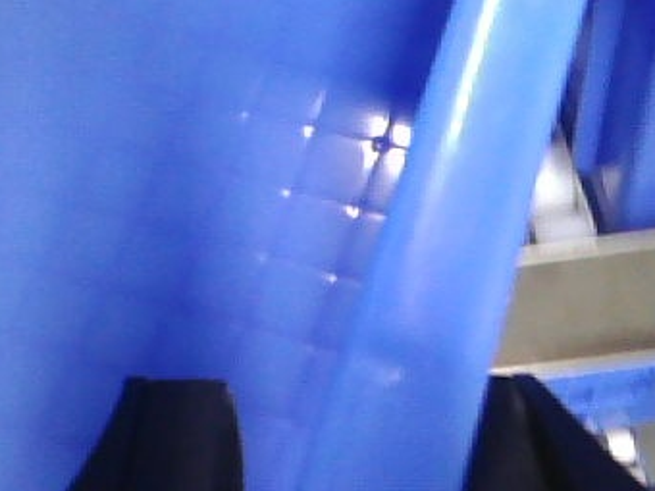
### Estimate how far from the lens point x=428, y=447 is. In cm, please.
Approx. 10.0 cm

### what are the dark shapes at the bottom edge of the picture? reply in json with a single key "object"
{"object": "gripper fingers"}

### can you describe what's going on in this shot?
it's a blurry close-up of a smooth, shiny blue plastic surface with a thick rounded edge running diagonally through the frame. light glints off a faint grid pattern on the blue surface, and two dark gripper fingers sit at the bottom on either side of the edge. on the right there's a beige strip with more blue and some whitish bits around it.

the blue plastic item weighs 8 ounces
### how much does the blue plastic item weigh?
8 ounces

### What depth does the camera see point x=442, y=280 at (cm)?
Approx. 11.7 cm

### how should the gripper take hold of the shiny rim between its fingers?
pinch it gently from both sides

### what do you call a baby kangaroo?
a joey

